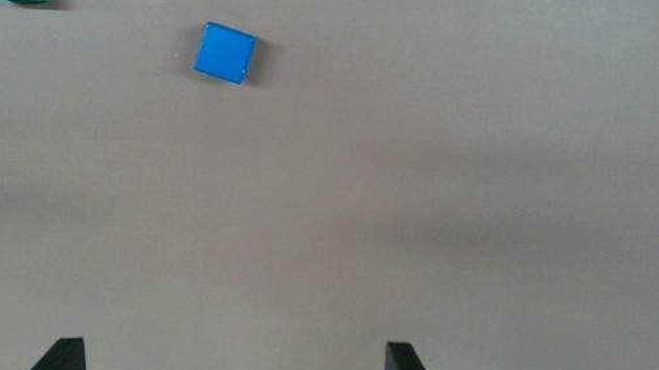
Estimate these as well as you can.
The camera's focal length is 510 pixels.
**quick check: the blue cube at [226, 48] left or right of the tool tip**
Confirmed: left.

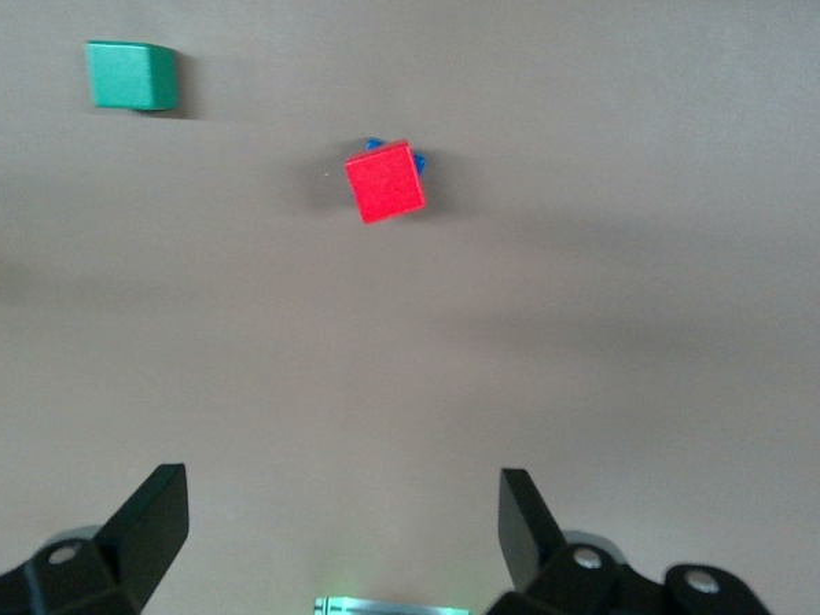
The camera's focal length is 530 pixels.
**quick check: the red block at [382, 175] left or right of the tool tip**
Confirmed: right.

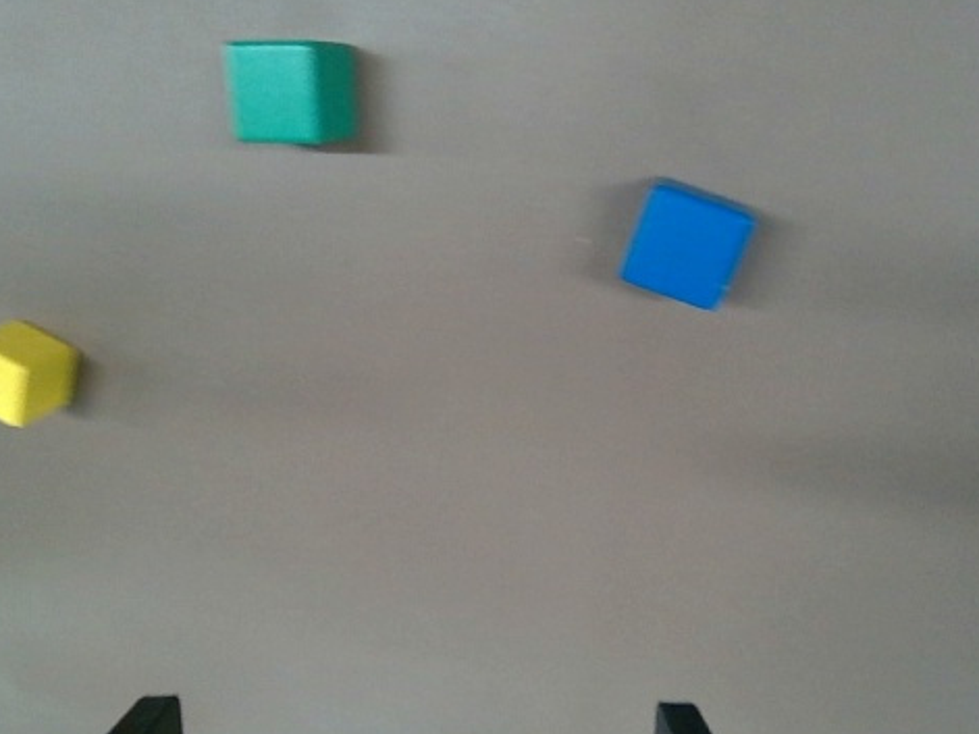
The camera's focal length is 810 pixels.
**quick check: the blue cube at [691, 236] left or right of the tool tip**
Confirmed: right.

